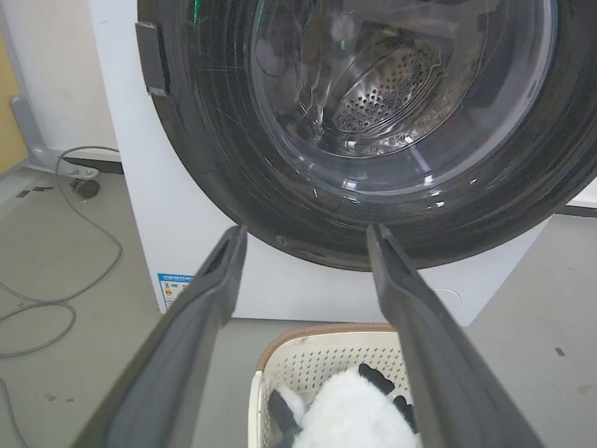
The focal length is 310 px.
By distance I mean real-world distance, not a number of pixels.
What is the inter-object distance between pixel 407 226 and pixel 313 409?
10.88 inches

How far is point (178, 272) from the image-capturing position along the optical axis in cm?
50.3

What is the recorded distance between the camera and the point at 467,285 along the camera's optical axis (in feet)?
1.747

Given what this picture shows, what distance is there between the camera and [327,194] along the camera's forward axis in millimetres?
402

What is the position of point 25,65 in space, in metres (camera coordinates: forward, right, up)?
(0.801, -0.735, 0.425)

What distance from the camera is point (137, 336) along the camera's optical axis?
0.574 m

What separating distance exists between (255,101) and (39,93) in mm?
876

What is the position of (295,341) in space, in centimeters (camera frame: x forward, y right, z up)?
(43.5, -0.4, -16.7)

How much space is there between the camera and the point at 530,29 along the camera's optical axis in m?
0.299

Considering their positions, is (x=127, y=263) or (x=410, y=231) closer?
(x=410, y=231)

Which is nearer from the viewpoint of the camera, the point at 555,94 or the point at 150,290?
the point at 555,94

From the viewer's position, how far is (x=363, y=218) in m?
0.408

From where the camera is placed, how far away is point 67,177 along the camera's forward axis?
952 millimetres

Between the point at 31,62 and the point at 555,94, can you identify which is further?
the point at 31,62

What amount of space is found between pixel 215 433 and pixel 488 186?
524 millimetres

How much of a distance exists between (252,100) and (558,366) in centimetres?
77.4

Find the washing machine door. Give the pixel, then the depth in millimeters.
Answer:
(210, 155), 345 millimeters

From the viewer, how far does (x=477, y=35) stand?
0.324 m
